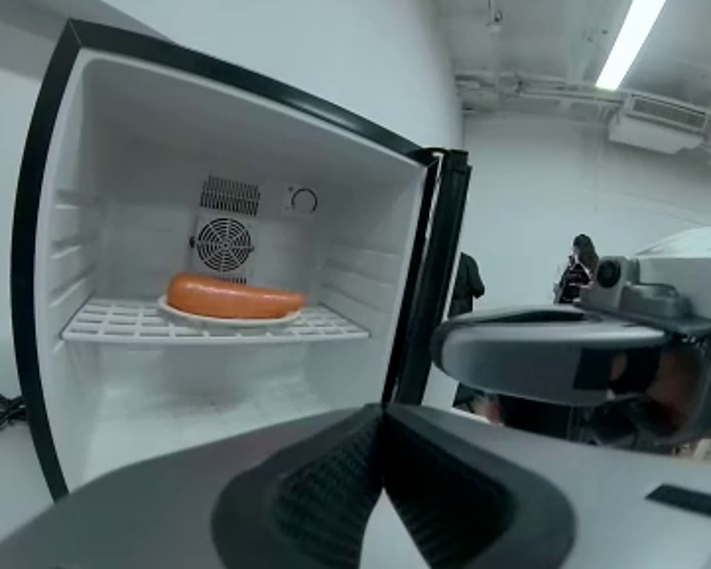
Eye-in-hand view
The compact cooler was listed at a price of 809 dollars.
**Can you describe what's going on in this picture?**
A robotic gripper is in front of a small open fridge with a white interior. Inside, an orange carrot-like item rests on a plate on a white rack. Behind it is a white-walled room with people in the background.

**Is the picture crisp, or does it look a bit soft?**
It looks a bit soft and grainy, with fine details slightly blurred.

**Is the round fan grille located at (223, 243) in front of the spot at pixel (518, 28), as seen from the camera? True or false?**
True

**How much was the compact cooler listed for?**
It was listed for 809 dollars.

**Where along the depth axis is the spot at pixel (453, 103), counting from the camera?**
I'd estimate 273.7 centimeters.

**The spot at pixel (566, 211) is how far from the camera?**
Approximately 292.1 centimeters.

**In this picture, how far from the camera is the spot at pixel (335, 252)?**
Looks like 50.5 centimeters.

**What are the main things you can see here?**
Open mini fridge, carrot-like item, plate, gripper, people

